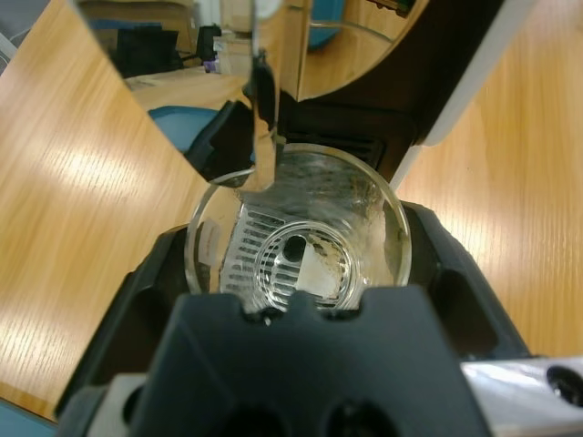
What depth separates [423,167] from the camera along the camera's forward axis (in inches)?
8.13

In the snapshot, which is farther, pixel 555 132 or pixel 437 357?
pixel 555 132

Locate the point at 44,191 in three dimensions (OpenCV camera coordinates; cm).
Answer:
(-22.0, -3.9, 23.1)

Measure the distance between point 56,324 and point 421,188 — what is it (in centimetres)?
29.0

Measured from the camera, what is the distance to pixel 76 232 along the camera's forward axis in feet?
0.71

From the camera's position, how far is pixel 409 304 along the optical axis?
54 millimetres

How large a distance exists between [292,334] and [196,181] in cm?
19.9

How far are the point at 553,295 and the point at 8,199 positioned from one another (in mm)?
434

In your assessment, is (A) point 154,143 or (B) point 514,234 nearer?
(B) point 514,234

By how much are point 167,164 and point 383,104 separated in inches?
8.12

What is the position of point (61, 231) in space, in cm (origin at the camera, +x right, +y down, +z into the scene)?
(-19.3, -0.4, 21.9)

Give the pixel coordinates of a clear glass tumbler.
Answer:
(296,247)

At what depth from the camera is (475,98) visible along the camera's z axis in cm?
21.9

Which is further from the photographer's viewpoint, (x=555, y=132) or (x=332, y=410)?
(x=555, y=132)

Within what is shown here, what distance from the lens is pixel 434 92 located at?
6.6 centimetres

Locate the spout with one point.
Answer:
(261, 86)

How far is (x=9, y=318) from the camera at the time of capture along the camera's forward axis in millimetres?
202

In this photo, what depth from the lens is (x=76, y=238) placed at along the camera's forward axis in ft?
0.71

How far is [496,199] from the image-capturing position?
19.5 centimetres
